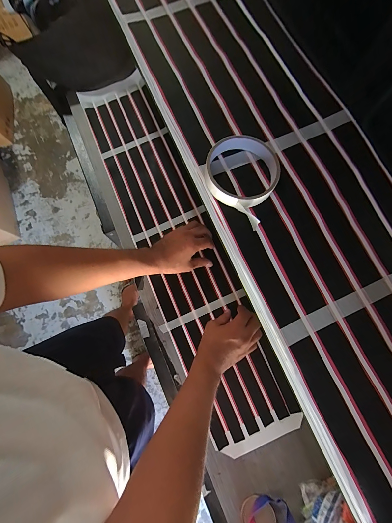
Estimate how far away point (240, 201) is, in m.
0.263
